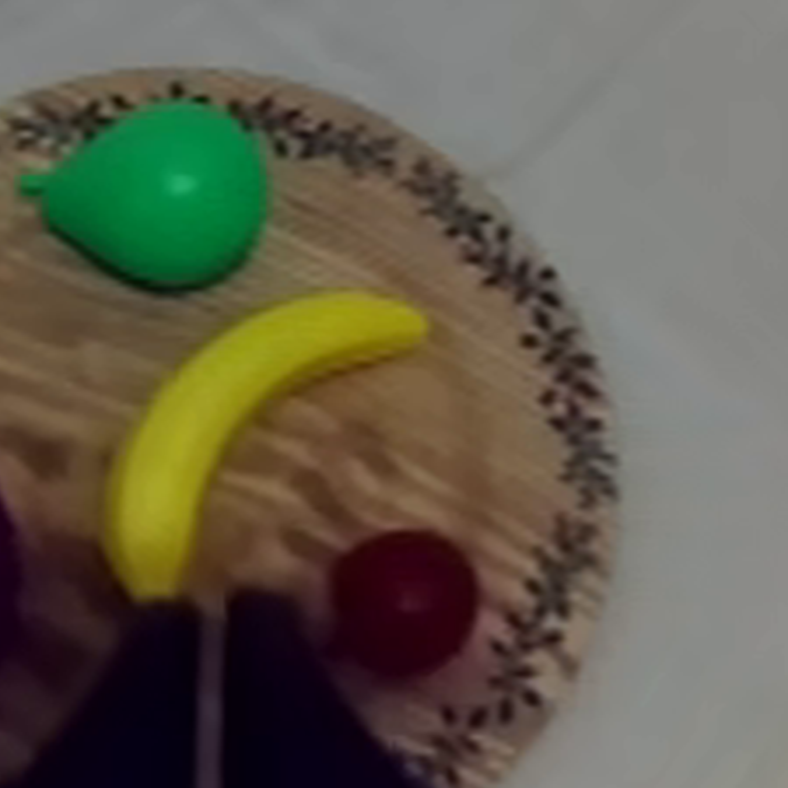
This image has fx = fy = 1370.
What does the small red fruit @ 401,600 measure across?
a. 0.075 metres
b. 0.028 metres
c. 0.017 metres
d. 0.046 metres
d. 0.046 metres
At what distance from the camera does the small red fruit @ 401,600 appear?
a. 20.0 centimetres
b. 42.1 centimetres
b. 42.1 centimetres
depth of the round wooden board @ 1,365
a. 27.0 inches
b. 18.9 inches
b. 18.9 inches
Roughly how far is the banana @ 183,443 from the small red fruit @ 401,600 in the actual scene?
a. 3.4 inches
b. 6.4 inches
a. 3.4 inches
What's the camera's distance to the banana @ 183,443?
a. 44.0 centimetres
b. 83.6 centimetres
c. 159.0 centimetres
a. 44.0 centimetres
